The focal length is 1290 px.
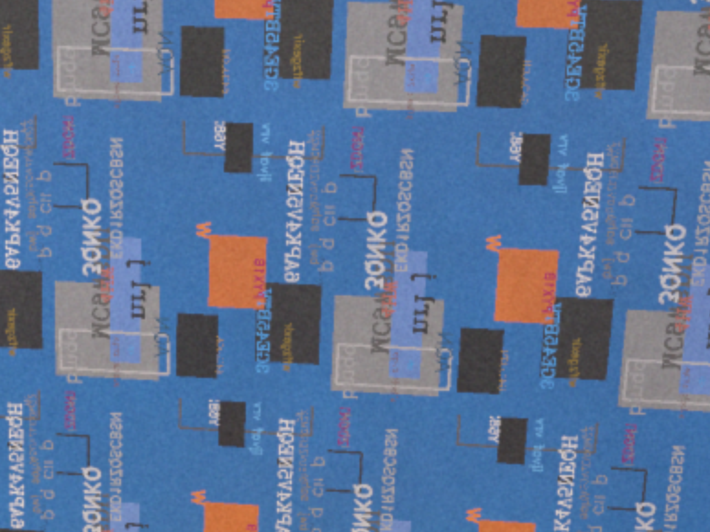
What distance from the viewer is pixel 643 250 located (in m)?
0.49

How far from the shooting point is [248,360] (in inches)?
19.76

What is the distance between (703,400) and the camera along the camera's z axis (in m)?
0.50

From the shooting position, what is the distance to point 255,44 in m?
0.48

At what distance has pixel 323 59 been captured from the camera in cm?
47.7

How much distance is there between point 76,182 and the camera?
19.23 inches

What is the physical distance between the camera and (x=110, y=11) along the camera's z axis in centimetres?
47.5
